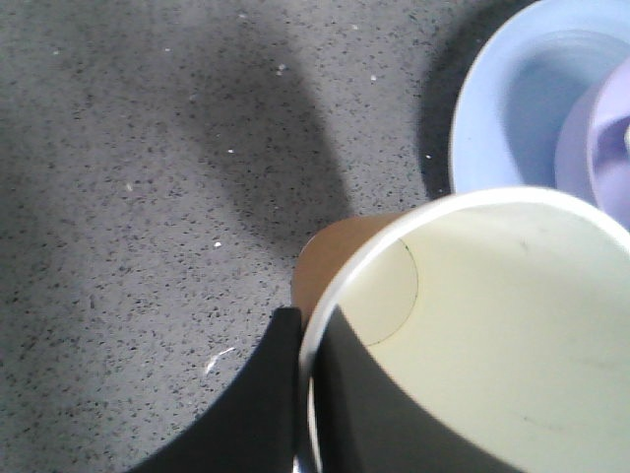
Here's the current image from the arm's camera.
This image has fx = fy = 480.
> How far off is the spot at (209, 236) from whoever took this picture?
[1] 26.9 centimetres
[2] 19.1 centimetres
1
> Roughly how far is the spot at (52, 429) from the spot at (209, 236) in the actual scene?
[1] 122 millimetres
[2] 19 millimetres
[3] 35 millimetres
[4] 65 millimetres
1
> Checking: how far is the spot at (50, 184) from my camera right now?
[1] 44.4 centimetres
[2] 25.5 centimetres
2
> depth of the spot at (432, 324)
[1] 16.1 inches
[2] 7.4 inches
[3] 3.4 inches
2
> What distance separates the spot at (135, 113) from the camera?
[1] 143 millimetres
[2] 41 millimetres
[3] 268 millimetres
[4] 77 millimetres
3
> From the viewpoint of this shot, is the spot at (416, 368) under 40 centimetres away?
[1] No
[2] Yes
2
